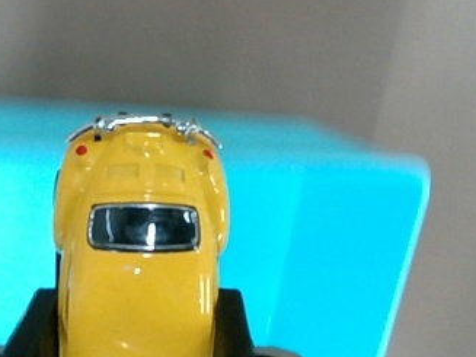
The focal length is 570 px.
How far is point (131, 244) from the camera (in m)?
0.131
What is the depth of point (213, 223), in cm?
14.3
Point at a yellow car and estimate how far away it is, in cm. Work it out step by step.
Pixel: (140, 195)
Edges: (58, 281), (217, 285)
Span in the image = √((217 - 58)² + (285 - 281)²) = 159 px
Real span ≈ 3.9 cm
Depth = focal length × real span / span in the image = 570 × 3.9 / 159 = 14.0 cm
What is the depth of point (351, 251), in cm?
33.3
